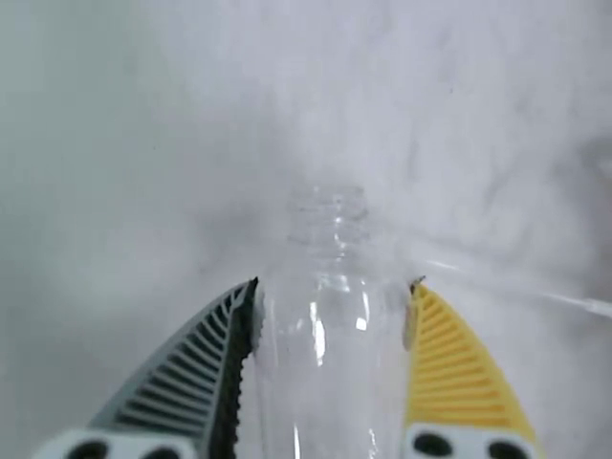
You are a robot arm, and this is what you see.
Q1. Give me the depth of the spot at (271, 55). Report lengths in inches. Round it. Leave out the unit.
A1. 6

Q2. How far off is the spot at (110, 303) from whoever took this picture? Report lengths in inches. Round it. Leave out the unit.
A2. 6

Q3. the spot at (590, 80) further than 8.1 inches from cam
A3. No

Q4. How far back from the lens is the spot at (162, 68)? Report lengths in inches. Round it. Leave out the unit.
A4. 6

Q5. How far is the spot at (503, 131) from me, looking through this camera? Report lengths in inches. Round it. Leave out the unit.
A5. 6

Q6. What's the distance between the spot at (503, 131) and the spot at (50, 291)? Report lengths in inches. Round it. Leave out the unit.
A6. 7

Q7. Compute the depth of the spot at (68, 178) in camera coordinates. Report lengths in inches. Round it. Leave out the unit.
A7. 6

